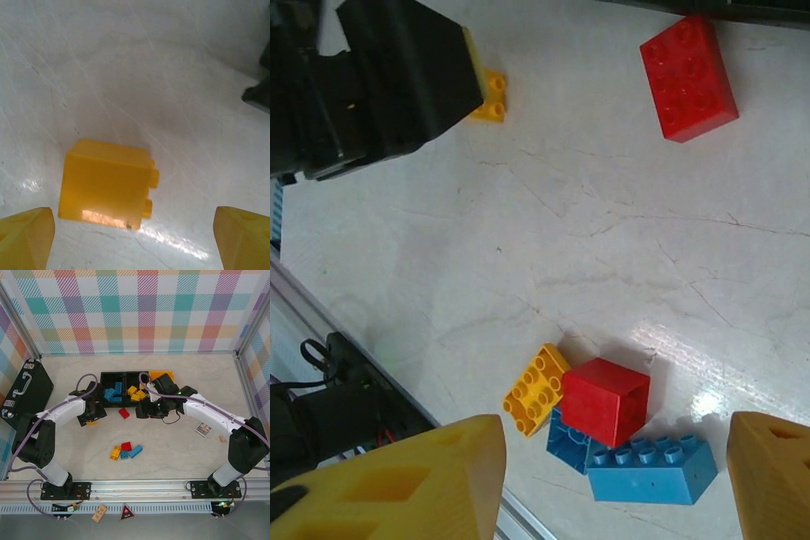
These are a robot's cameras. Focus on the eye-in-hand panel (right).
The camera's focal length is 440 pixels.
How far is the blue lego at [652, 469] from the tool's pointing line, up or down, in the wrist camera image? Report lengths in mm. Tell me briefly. About 115mm down.
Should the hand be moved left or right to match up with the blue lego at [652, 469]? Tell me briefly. Going by the photo, right.
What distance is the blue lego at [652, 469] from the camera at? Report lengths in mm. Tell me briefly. Depth: 222mm.
